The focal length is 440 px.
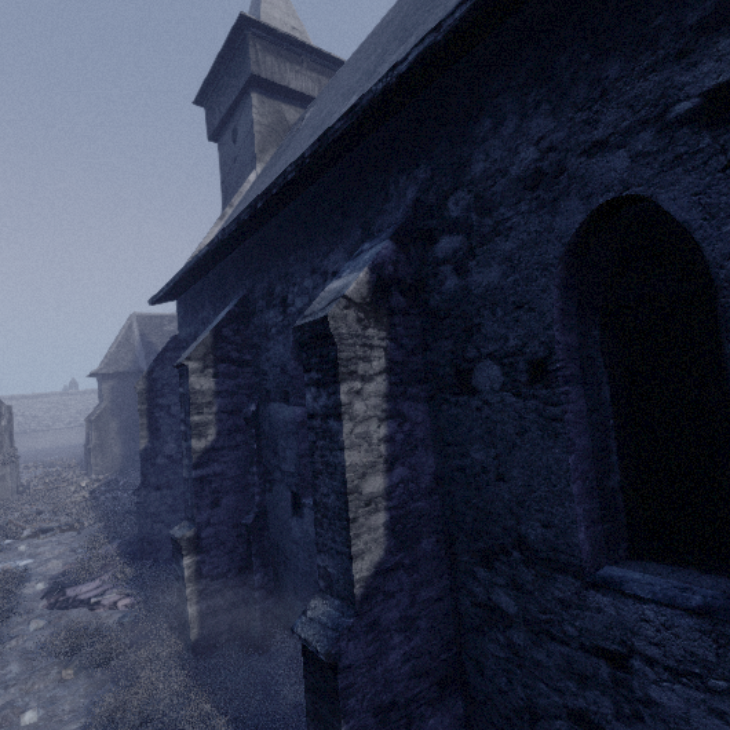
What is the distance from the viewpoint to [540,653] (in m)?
3.71

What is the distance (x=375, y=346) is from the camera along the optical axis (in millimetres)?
4236

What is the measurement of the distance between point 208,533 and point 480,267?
6.06 metres

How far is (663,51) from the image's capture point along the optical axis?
2.84 meters

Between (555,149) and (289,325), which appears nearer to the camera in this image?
(555,149)

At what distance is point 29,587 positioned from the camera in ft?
35.9

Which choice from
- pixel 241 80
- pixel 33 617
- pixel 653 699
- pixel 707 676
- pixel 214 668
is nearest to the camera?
pixel 707 676

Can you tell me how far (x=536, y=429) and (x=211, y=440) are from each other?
5535mm

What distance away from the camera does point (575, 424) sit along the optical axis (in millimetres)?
3539

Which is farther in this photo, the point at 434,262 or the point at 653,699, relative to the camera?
the point at 434,262

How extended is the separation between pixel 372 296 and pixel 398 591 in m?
2.75

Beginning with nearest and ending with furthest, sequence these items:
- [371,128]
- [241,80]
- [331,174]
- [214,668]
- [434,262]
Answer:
[434,262], [371,128], [331,174], [214,668], [241,80]

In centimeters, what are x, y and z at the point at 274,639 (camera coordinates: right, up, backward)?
(-157, -473, -753)

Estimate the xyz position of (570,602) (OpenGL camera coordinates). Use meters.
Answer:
(1.57, -1.83, -3.48)

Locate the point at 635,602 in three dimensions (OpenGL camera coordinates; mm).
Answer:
(1842, -1624, -3122)

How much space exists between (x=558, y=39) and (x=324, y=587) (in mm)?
4943

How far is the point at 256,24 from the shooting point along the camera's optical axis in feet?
42.4

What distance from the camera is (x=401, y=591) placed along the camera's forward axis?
13.4ft

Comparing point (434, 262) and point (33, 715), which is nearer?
point (434, 262)

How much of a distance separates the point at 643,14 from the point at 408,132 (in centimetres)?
216

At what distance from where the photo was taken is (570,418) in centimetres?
351

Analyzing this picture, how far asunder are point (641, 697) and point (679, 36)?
428cm

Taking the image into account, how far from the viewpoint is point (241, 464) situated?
301 inches
